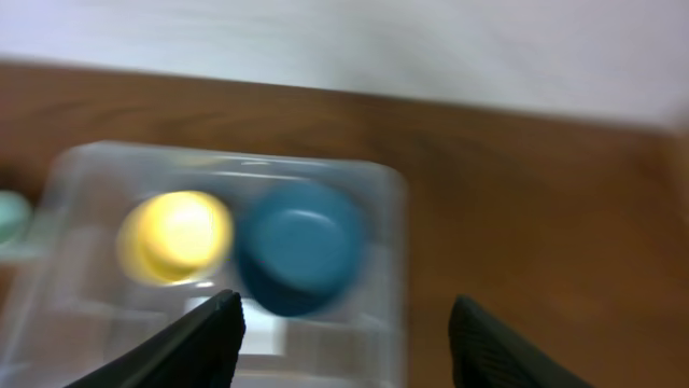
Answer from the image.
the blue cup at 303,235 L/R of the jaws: left
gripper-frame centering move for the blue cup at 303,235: 56 millimetres left, 185 millimetres down
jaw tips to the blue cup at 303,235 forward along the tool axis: 346 millimetres
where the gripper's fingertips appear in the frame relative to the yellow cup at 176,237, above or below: below
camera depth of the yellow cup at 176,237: 457 millimetres
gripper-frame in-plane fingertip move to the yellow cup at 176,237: 220 millimetres left, 173 millimetres down
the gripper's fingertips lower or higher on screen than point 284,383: higher
